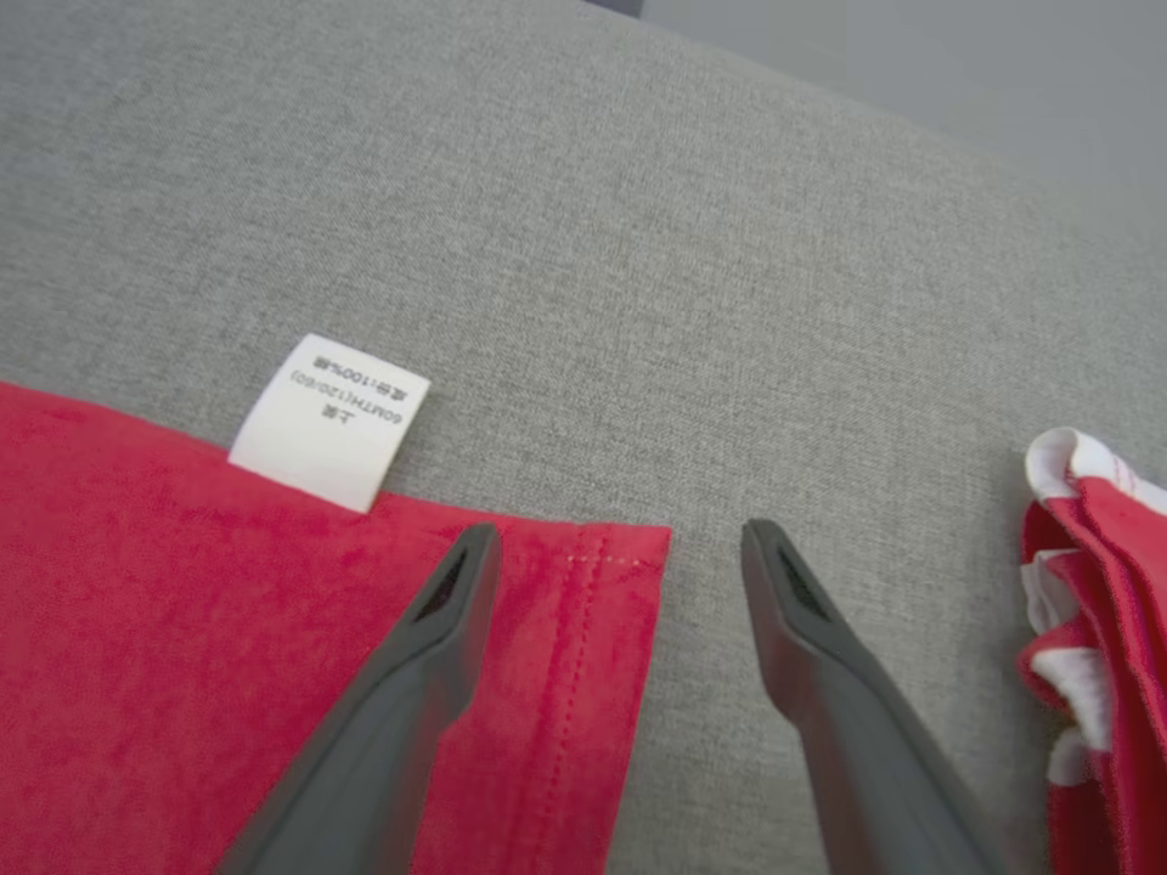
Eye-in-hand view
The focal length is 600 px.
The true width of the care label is 3 centimetres.
